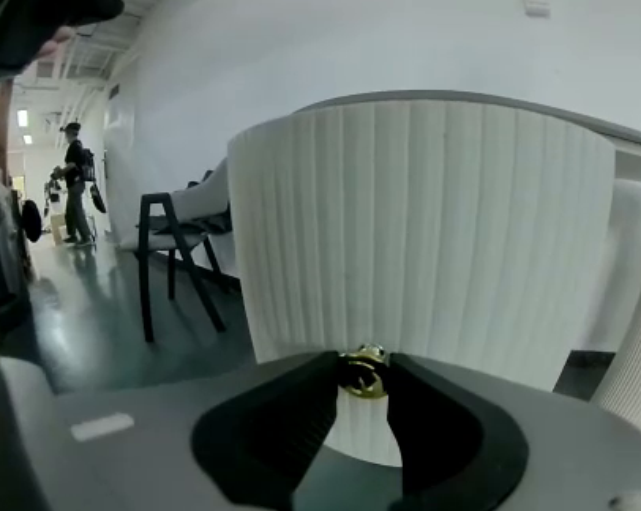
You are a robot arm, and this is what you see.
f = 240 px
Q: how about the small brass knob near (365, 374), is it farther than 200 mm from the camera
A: no
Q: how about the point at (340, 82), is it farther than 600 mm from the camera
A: yes
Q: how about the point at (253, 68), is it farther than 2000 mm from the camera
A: no
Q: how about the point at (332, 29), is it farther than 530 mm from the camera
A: yes
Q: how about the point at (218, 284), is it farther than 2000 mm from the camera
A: no
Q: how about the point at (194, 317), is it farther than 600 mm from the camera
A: yes
